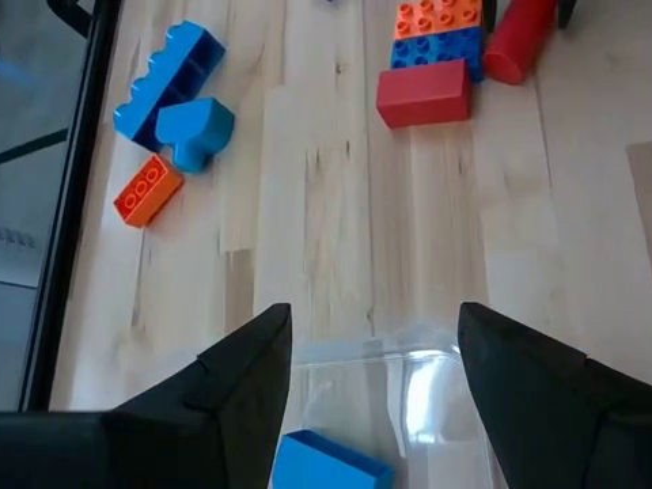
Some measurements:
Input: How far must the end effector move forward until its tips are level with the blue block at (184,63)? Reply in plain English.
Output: Roughly 35.2 cm ahead of the tips.
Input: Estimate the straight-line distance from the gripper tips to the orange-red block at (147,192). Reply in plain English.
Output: 35.3 cm away.
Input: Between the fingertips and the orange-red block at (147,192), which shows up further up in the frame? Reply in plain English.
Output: The orange-red block at (147,192) is further up in the frame.
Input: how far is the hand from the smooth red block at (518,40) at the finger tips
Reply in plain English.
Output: approx 25.4 cm
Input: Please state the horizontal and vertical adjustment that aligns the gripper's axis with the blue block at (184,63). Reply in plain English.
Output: It's 15.4 cm left and 7.9 cm up.
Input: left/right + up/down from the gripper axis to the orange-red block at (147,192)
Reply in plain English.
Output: Move 18.3 cm left and 3.4 cm down.
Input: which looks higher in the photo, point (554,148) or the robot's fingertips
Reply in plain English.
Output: Point (554,148) is higher in the photo.
